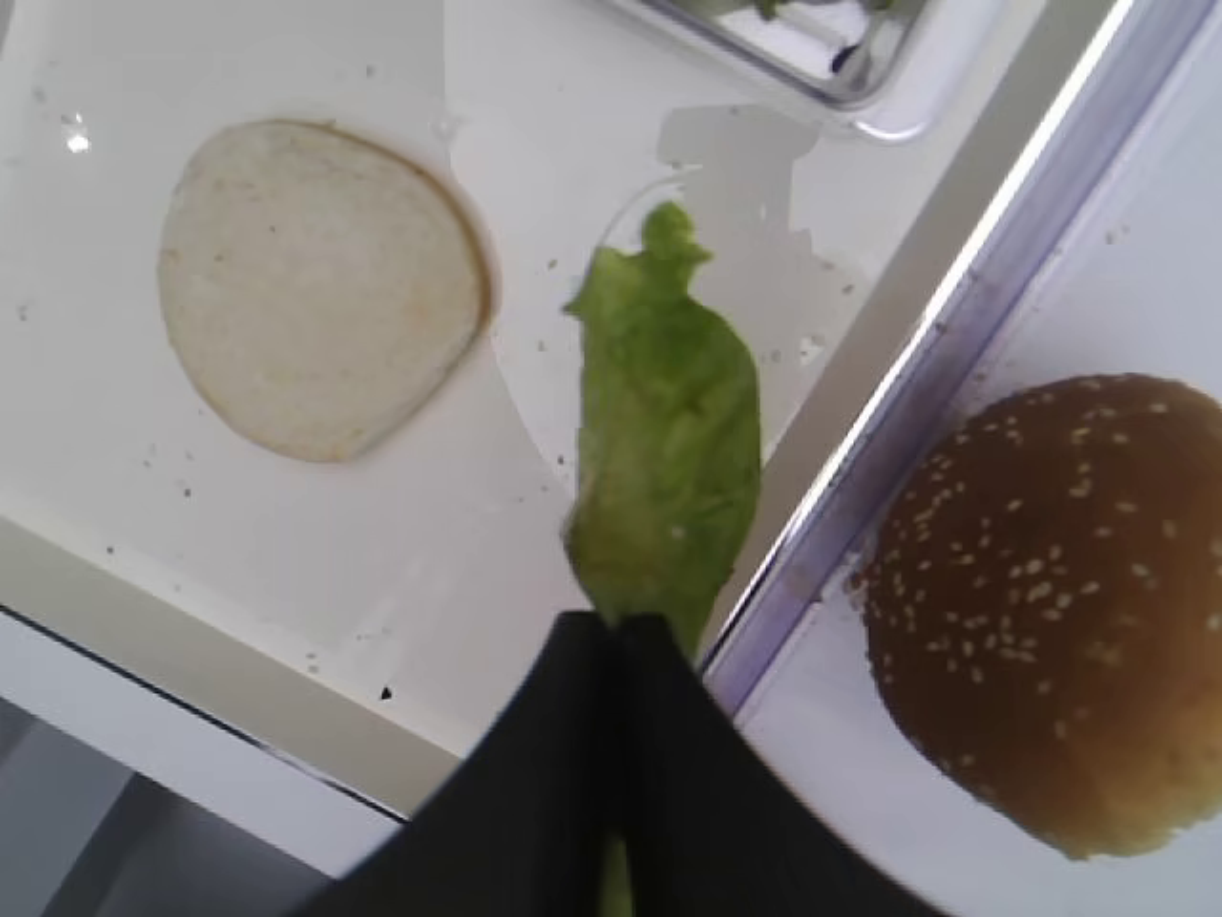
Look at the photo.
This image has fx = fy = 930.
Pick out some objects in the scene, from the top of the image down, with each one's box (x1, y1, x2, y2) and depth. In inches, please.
white plastic tray: [0, 0, 1041, 810]; 11.3 in
metal tray: [609, 0, 1004, 141]; 8.8 in
white plastic tray: [743, 4, 1222, 917]; 9.1 in
white round flatbread: [158, 122, 489, 462]; 9.7 in
sesame burger bun: [865, 374, 1222, 858]; 6.4 in

